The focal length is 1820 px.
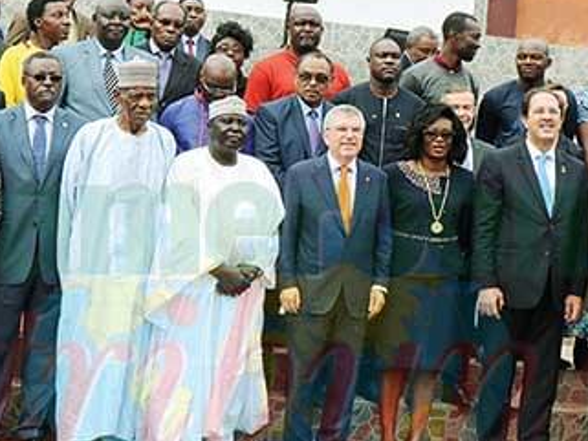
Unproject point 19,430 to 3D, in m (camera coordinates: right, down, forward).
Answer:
(-1.27, 0.98, 8.41)

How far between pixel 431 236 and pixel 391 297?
1.14ft

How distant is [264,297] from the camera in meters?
8.80

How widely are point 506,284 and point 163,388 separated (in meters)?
1.68

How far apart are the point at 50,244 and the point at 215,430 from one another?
1.15 metres

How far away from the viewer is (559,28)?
15676 mm

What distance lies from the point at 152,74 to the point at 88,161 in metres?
0.50

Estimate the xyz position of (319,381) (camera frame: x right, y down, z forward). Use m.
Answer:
(0.12, 0.77, 8.66)

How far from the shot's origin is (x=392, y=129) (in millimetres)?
9188

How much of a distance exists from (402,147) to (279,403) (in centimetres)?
142

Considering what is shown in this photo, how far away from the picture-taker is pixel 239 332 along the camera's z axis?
27.7ft

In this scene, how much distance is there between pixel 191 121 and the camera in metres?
8.99

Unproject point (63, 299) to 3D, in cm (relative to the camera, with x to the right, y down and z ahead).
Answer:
(-106, 36, 835)

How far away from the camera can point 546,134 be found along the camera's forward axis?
8666mm

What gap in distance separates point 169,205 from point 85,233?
0.41m

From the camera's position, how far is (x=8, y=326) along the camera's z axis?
8.41 m

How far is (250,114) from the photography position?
924 cm

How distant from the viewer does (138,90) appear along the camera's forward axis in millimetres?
8289
